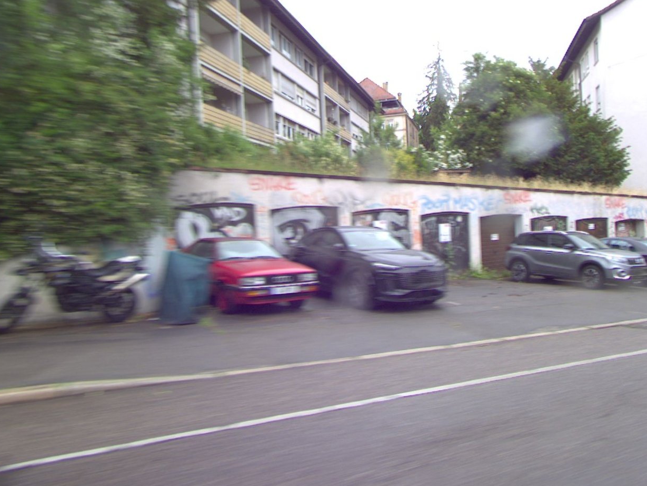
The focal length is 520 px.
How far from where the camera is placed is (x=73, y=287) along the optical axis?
26.7 ft

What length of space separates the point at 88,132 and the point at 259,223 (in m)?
5.78

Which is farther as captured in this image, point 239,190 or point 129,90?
point 239,190

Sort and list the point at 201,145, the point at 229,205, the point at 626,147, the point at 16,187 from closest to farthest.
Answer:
1. the point at 16,187
2. the point at 229,205
3. the point at 201,145
4. the point at 626,147

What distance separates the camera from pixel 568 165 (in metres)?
26.5

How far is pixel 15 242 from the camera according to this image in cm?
831

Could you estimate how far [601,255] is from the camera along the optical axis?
14020mm

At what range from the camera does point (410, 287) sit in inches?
396

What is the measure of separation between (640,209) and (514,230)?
770 cm

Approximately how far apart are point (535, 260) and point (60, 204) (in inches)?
515

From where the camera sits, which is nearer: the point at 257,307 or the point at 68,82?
the point at 68,82

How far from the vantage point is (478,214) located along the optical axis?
59.8 feet

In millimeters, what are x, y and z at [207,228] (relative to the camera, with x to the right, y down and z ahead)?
(-2960, -365, 13345)

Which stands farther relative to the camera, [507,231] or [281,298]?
[507,231]

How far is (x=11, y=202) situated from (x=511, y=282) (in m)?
12.0

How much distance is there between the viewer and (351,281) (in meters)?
10.6

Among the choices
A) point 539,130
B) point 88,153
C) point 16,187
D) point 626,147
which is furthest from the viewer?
point 626,147

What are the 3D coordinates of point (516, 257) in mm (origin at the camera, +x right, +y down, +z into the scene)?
(6241, 452, 16526)

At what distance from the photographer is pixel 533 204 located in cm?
1896

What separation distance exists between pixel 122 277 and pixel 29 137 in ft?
7.98

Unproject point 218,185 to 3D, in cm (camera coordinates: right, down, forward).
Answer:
(-268, -142, 1336)

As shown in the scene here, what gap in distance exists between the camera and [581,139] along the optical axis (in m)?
25.8

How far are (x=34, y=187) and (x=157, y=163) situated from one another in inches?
90.8
